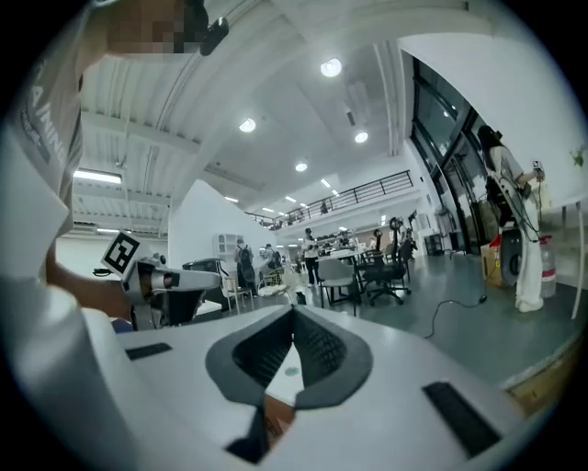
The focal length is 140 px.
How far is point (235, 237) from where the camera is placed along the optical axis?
13.937 ft

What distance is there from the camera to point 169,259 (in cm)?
211.5

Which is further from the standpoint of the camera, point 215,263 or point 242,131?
point 242,131

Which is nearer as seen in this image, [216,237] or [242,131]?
[216,237]

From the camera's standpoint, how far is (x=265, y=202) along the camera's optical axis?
8187 millimetres

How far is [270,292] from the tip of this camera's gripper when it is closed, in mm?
1653

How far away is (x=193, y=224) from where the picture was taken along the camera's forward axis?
3.100m

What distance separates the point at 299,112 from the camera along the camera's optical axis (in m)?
3.820

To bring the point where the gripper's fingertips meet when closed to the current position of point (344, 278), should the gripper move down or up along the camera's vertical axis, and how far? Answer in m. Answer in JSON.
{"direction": "down", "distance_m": 0.493}

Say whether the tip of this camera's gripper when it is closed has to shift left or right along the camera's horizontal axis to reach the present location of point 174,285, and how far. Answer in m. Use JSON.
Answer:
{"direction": "left", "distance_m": 0.166}

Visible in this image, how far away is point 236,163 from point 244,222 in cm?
302.8

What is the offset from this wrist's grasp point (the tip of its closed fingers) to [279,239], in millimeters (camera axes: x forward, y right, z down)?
(6350, -692, 152)

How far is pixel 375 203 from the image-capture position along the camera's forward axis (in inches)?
206.72

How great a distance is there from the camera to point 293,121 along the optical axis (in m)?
4.148

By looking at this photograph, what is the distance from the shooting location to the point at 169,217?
228.3 centimetres

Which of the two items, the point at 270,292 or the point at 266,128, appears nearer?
the point at 270,292

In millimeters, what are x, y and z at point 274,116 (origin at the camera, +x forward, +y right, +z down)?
(3826, -691, -4031)

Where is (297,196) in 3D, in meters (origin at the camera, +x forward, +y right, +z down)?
(8.102, 0.154, -2.325)

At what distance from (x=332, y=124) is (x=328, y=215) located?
3.804 meters

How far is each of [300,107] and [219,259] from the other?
16.926 ft

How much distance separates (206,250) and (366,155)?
24.636 ft

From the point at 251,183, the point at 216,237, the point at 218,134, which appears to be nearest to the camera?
the point at 218,134

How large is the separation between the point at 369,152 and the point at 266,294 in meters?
7.150

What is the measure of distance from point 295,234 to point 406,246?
194.89 inches

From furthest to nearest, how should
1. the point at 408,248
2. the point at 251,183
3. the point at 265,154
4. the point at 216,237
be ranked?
the point at 251,183 → the point at 265,154 → the point at 216,237 → the point at 408,248

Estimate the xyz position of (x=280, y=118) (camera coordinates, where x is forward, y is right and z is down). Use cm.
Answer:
(392.9, -48.0, -403.2)

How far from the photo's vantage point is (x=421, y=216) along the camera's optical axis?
4.321m
